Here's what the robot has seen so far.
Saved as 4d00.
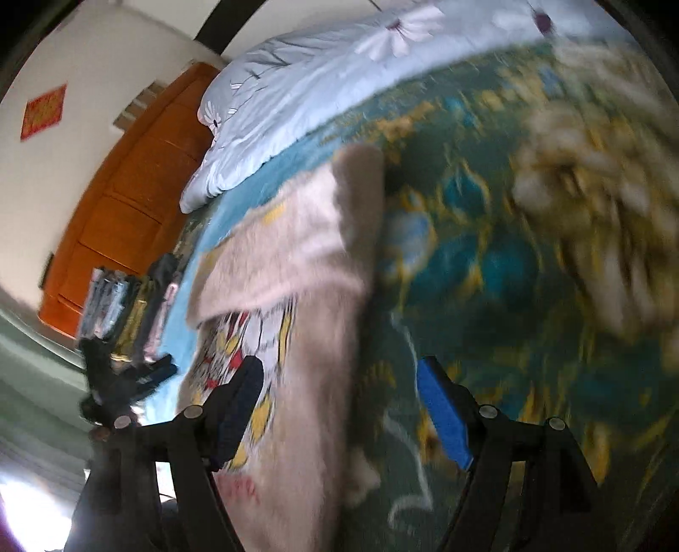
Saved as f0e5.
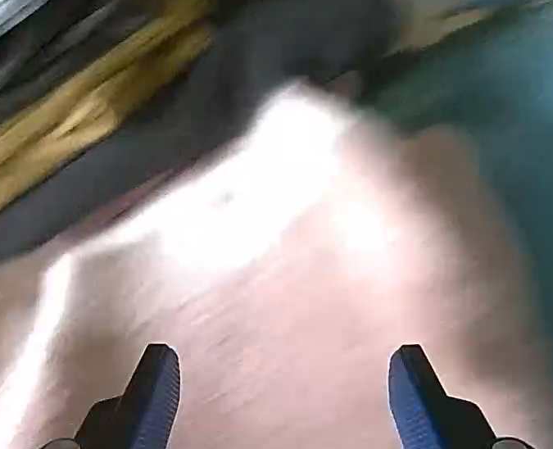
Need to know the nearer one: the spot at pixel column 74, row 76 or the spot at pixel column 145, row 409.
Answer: The spot at pixel column 145, row 409
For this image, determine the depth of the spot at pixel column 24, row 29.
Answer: 0.209 m
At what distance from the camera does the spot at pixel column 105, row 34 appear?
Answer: 0.229 m
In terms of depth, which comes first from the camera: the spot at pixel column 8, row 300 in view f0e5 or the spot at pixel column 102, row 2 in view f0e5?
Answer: The spot at pixel column 102, row 2 in view f0e5
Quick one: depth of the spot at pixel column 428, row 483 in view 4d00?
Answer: 0.098 m
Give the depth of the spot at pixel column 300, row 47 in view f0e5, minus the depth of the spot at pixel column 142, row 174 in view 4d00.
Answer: -0.644 m
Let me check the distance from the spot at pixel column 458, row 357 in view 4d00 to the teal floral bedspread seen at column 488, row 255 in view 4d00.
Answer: 0.059 m
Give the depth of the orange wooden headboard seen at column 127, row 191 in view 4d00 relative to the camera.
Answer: 0.849 m
